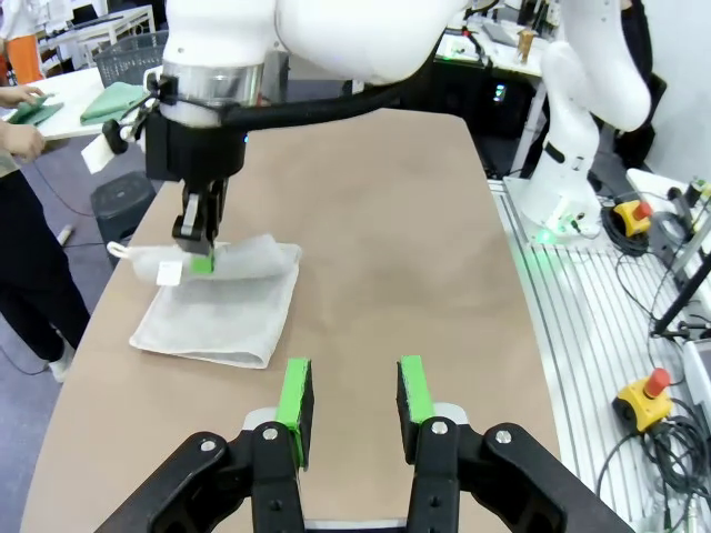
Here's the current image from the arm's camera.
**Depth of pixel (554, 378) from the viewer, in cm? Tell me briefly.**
The estimated depth of pixel (554, 378) from the camera is 60.4 centimeters.

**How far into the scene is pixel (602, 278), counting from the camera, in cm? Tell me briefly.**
From the lens, pixel (602, 278) is about 76.4 centimeters away.

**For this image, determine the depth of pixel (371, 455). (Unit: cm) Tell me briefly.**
In this image, the depth of pixel (371, 455) is roughly 38.3 centimeters.

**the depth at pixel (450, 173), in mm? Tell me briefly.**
Pixel (450, 173) sits 727 millimeters from the camera.

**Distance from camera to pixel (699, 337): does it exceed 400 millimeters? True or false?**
true

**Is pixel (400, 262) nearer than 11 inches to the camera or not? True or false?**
false

